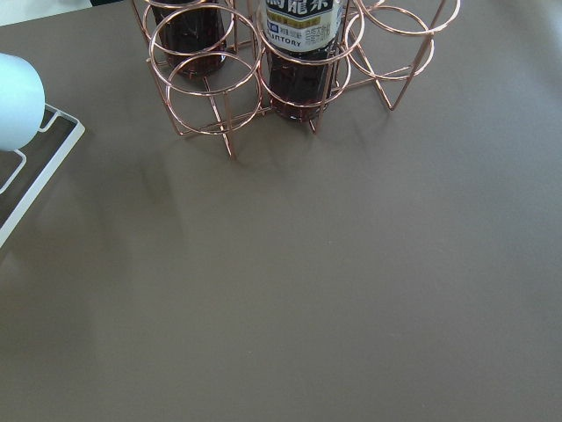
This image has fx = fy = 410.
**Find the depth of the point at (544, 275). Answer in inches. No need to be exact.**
15 in

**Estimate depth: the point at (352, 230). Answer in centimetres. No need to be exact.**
39 cm

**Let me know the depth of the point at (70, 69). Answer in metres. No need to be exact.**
0.44 m

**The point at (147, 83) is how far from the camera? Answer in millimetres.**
437 mm

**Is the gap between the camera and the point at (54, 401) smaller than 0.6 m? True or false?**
True

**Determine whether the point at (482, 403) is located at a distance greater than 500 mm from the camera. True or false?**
False

